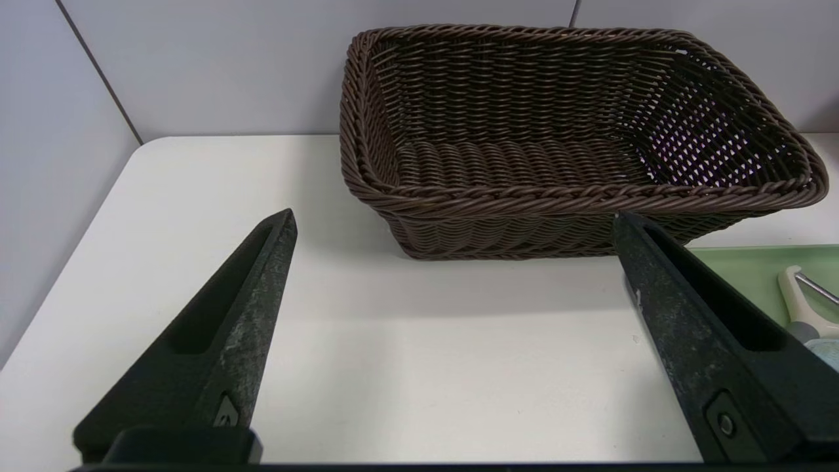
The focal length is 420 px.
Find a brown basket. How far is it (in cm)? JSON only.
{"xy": [577, 191], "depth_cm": 23.6}
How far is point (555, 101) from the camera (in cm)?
38.0
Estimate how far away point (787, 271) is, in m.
0.310
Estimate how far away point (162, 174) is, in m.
0.382
